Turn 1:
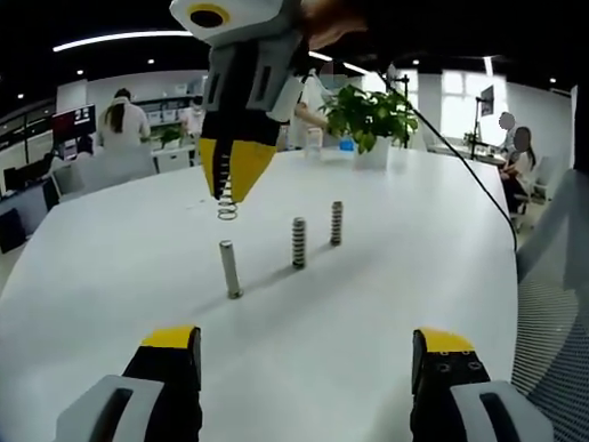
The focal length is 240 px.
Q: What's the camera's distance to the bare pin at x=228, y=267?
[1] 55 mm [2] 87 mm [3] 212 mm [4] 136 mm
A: 3
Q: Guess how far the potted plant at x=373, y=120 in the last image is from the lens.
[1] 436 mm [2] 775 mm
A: 2
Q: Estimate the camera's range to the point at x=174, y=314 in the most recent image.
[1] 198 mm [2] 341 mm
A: 1
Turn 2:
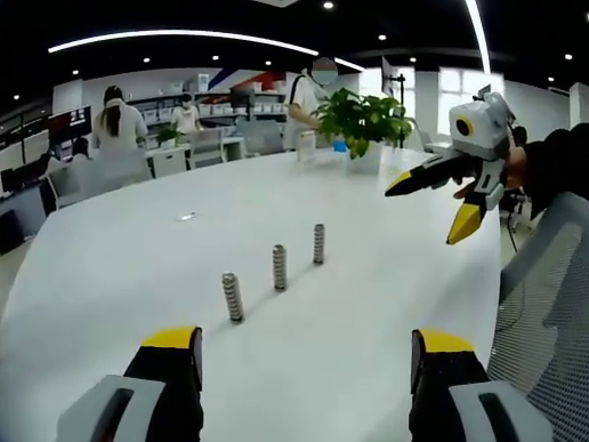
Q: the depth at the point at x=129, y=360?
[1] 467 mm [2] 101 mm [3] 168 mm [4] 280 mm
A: 3
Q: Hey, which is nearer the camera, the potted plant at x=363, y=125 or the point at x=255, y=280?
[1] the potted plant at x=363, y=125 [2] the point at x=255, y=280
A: 2
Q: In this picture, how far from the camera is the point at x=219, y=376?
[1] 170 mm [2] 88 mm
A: 1
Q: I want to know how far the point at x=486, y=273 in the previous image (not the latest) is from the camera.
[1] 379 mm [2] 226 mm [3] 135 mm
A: 2
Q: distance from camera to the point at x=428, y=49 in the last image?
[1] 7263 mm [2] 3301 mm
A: 2
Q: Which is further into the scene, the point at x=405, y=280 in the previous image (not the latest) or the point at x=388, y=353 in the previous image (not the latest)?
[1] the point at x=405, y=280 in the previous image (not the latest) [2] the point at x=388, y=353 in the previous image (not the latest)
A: 1
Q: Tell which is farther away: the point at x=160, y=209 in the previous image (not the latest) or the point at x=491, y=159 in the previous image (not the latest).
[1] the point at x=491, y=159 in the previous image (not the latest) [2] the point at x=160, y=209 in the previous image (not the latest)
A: 1
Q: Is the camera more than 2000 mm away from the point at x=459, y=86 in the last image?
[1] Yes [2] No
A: 1
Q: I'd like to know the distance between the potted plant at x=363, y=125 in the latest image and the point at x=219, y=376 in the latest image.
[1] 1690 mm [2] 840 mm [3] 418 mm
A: 2
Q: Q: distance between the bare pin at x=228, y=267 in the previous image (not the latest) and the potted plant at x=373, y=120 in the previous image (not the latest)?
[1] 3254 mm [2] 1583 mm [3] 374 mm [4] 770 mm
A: 4
